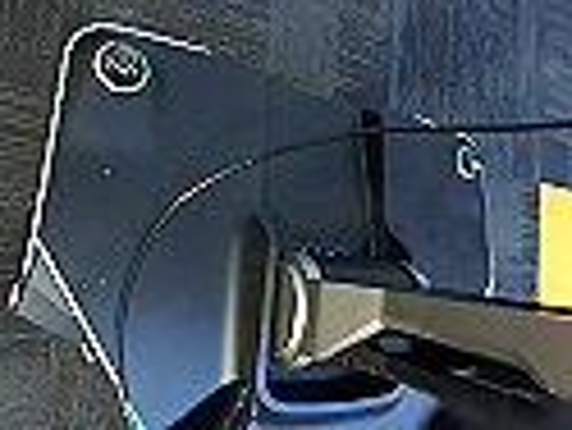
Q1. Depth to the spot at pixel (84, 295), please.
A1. 39.5 centimeters.

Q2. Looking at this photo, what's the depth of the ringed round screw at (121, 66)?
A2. It's about 44.4 centimeters away.

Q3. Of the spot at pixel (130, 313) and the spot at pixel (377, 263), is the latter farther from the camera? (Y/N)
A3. Y

